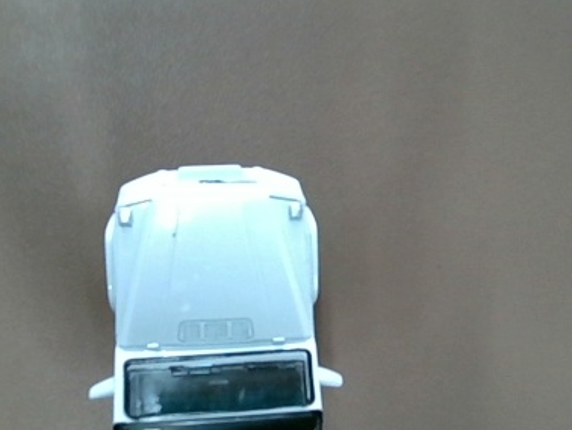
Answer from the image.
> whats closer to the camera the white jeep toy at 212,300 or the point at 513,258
the white jeep toy at 212,300
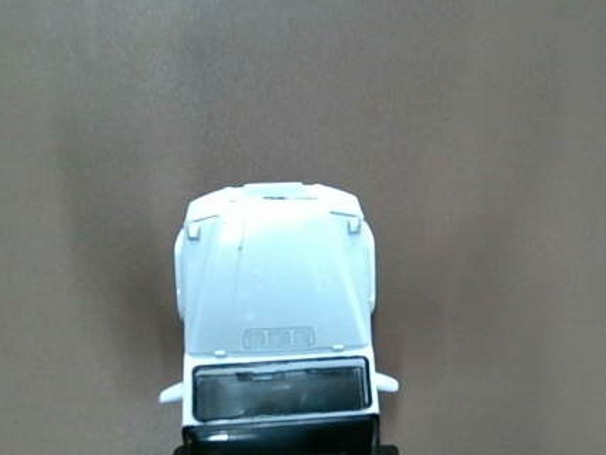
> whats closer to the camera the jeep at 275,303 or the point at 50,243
the jeep at 275,303
